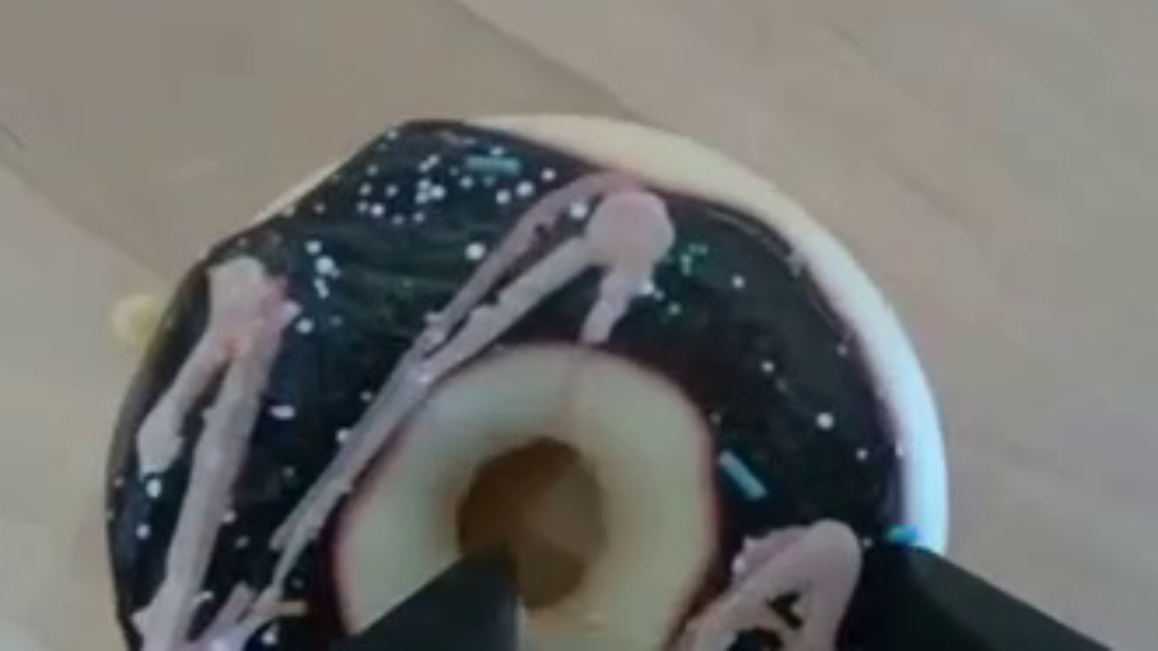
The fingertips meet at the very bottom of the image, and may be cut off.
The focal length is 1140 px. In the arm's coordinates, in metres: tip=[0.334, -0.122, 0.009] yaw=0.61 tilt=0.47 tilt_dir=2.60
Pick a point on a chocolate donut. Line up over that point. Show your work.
Chocolate donut: pixel (505, 463)
Spot straight below the gripper: (717, 621)
Offset right in the image: about -0.019 m
Offset up in the image: about 0.015 m
Image right, in the arm's axes = (cos(yaw), sin(yaw)) = (cos(0.61), sin(0.61)) = (0.820, 0.573)
Image up, in the arm's axes = (-sin(yaw), cos(yaw)) = (-0.573, 0.820)
Move = offset right * image right + offset up * image up = -0.019 * (0.820, 0.573) + 0.015 * (-0.573, 0.820) = (-0.024, 0.001) m
Goal = tip + move = (0.334, -0.122) + (-0.024, 0.001) = (0.310, -0.121) m
Length of the move = sqrt((-0.024)^2 + 0.001^2) = 0.024 m
Lined up already (within 0.02 m)? 0.024 >= 0.02, so no
